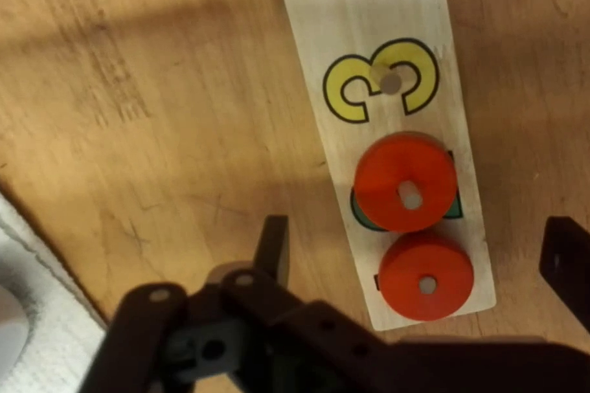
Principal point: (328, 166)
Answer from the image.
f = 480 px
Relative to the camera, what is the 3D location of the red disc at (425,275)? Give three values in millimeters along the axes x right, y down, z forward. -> (38, 42, 186)
